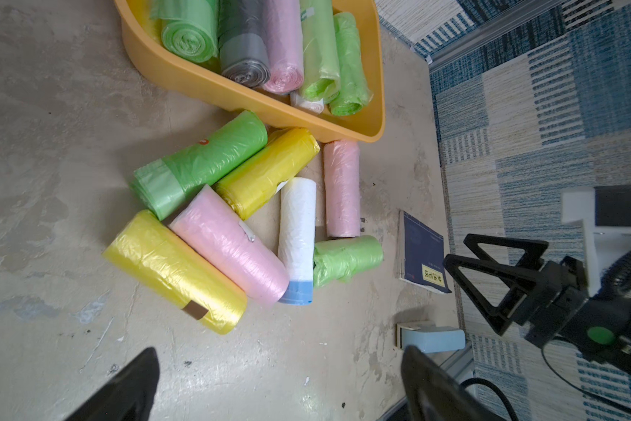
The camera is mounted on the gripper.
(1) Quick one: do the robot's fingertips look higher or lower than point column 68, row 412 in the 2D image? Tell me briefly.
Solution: The robot's fingertips are higher in the 2D image.
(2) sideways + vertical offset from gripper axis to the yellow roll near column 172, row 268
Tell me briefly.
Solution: Go 9.0 cm to the left and 4.2 cm down.
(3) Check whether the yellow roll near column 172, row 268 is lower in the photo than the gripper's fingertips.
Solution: No.
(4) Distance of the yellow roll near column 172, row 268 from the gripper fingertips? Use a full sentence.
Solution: The straight-line distance between the gripper tips and the yellow roll near column 172, row 268 is 14.4 cm.
